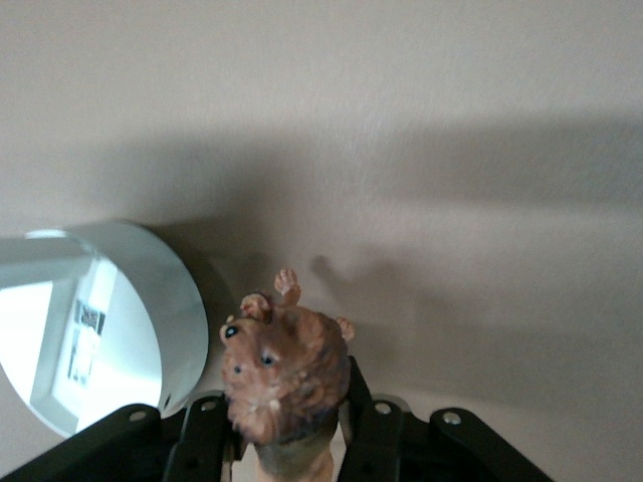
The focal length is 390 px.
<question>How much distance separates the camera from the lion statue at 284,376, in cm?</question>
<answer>~10.2 centimeters</answer>
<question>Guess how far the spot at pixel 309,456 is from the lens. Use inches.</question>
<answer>~4.7 inches</answer>
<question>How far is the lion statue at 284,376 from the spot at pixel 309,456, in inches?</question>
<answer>~1.4 inches</answer>
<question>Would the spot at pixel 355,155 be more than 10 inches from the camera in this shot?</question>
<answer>No</answer>
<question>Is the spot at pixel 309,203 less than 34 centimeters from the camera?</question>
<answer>Yes</answer>
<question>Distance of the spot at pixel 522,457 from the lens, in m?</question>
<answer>~0.096 meters</answer>
